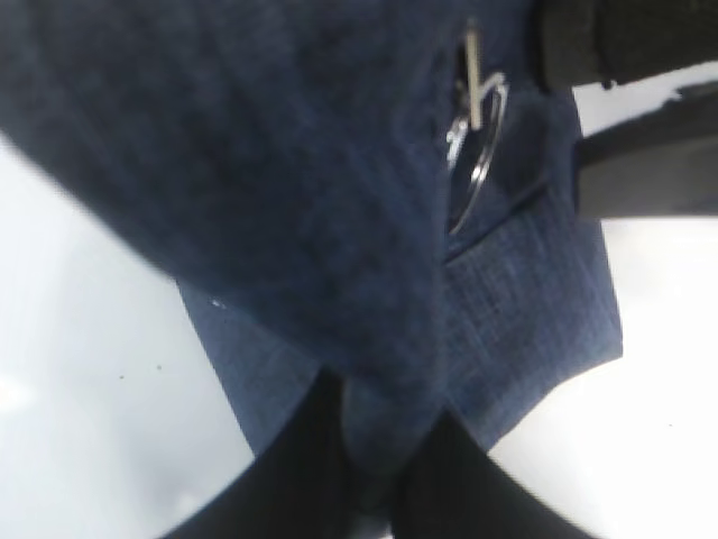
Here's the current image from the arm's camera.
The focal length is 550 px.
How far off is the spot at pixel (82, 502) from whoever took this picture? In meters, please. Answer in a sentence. In camera coordinates, the spot at pixel (82, 502) has a depth of 0.180m.
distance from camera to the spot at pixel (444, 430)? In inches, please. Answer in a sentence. The spot at pixel (444, 430) has a depth from the camera of 3.4in.
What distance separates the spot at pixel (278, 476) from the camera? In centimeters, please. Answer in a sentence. Measured from the camera, the spot at pixel (278, 476) is 7.4cm away.
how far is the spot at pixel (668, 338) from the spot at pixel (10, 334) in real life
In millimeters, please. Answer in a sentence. The estimated distance from the spot at pixel (668, 338) to the spot at pixel (10, 334) is 254mm.
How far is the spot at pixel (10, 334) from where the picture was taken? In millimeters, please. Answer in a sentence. Seen from the camera, the spot at pixel (10, 334) lies at a depth of 205mm.
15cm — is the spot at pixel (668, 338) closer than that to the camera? Nope.
